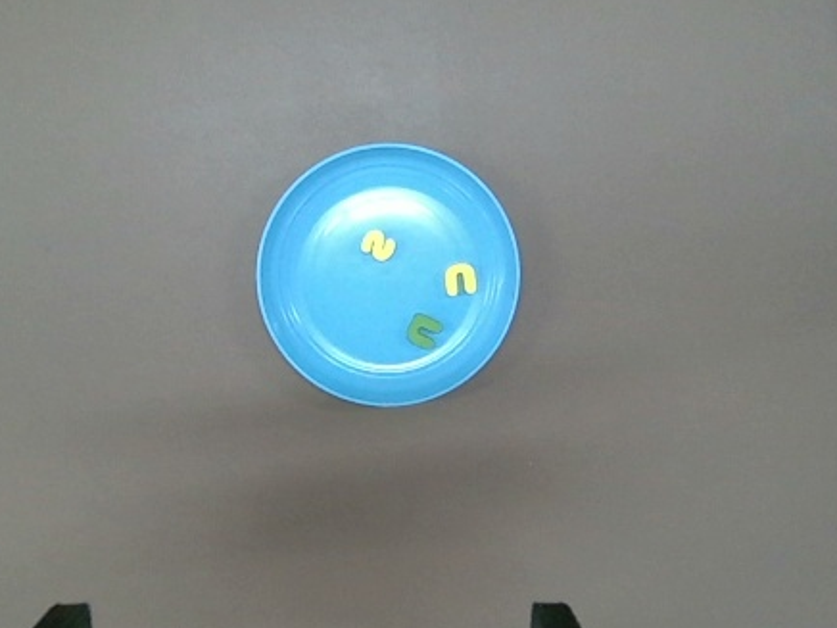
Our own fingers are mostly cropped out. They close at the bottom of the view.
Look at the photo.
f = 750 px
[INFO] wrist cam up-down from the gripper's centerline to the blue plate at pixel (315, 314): Up 45 millimetres.
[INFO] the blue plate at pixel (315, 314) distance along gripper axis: 419 millimetres.
